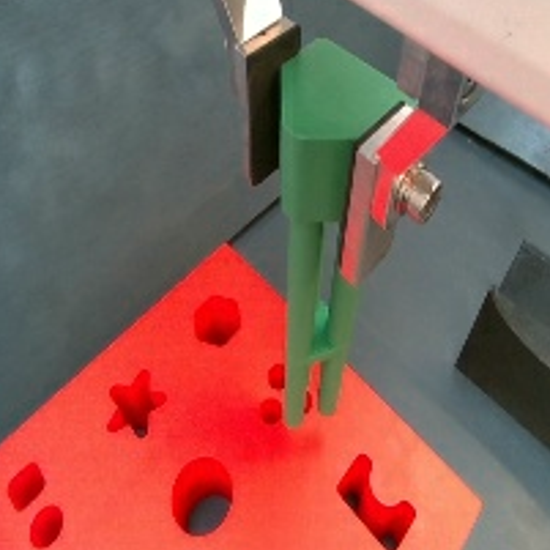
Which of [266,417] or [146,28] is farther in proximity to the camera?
[146,28]

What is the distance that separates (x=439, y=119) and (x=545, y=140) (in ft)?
1.459

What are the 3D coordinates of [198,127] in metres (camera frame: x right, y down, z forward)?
(-0.070, -0.101, 0.397)

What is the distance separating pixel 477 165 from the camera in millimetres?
481

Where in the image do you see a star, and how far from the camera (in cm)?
[135,403], 29.8 cm

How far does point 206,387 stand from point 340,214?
0.582 ft

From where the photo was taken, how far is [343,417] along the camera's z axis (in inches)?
10.78

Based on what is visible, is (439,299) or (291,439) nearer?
(291,439)

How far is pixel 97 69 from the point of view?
1.154 ft

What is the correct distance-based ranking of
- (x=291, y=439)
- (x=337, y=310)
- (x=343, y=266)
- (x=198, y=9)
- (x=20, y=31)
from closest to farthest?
1. (x=343, y=266)
2. (x=337, y=310)
3. (x=291, y=439)
4. (x=20, y=31)
5. (x=198, y=9)

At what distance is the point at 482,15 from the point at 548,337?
1.187 feet

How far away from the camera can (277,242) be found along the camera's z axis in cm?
42.2

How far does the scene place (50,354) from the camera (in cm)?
33.1

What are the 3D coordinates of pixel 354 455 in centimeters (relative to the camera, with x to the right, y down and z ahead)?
(4.9, 8.4, 26.1)

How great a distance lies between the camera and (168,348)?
0.301 metres

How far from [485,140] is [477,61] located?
482 millimetres

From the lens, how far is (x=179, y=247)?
0.387 m

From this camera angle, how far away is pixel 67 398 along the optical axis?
11.11 inches
